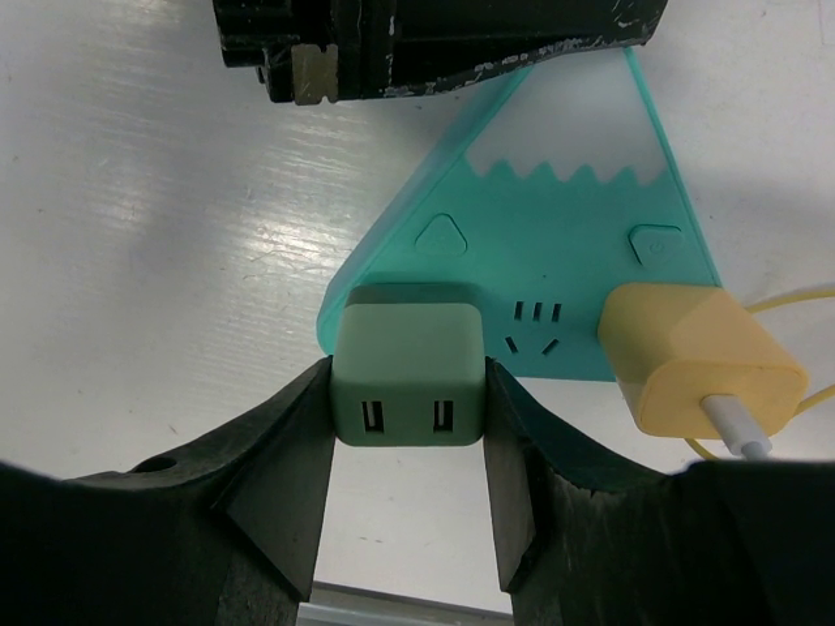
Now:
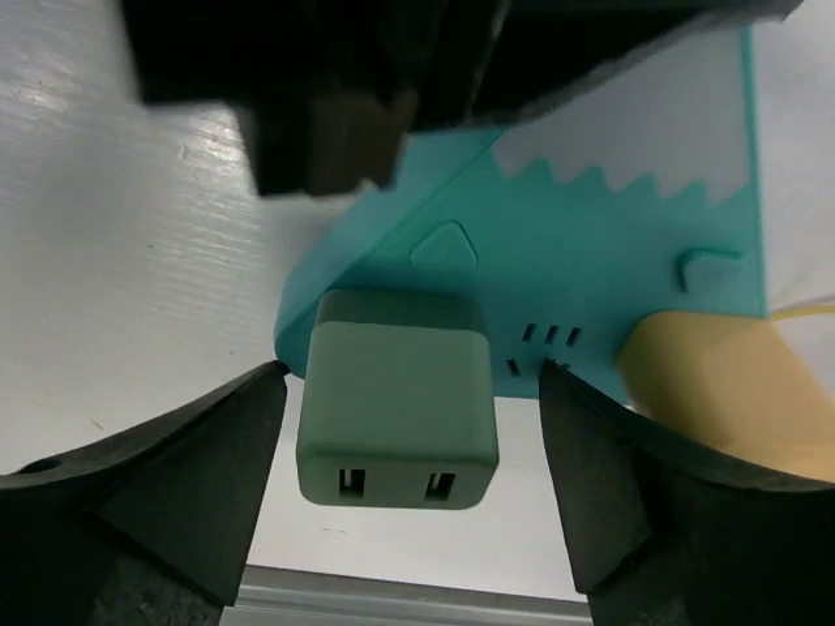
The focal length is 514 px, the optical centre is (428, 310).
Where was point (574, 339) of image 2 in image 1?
[558, 315]
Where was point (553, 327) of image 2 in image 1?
[538, 304]
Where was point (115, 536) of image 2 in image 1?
on the gripper
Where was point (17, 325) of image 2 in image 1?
[119, 339]
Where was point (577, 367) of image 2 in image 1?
[564, 340]
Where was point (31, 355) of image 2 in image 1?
[127, 365]
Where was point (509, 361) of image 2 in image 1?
[507, 339]
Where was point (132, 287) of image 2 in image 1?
[206, 304]
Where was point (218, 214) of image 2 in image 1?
[273, 241]
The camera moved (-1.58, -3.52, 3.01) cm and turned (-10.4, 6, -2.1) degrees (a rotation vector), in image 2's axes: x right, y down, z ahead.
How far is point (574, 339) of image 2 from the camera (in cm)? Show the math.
Match in image 1: (558, 315)
Lens distortion: small
With the camera's turn undone = (558, 315) rotated by (10.4, -6, 2.1) degrees = (505, 225)
Shift in y = 225 - 339 = -114 px
Pixels from centre = 225 - 310 = -85 px
Depth = (focal length × move down - pixels from centre × move ahead) / shift = (514 × (-3.52) - (-85) × 3.01) / (-114) = (-1809.28 - (-255.85)) / (-114) = -1553.43 / (-114) = 13.6 cm
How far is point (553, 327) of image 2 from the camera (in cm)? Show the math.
Match in image 1: (538, 304)
Lens distortion: small
With the camera's turn undone = (538, 304) rotated by (10.4, -6, 2.1) degrees = (486, 213)
Shift in y = 213 - 327 = -114 px
Pixels from centre = 213 - 310 = -97 px
Depth = (focal length × move down - pixels from centre × move ahead) / shift = (514 × (-3.52) - (-97) × 3.01) / (-114) = (-1809.28 - (-291.97)) / (-114) = -1517.31 / (-114) = 13.3 cm
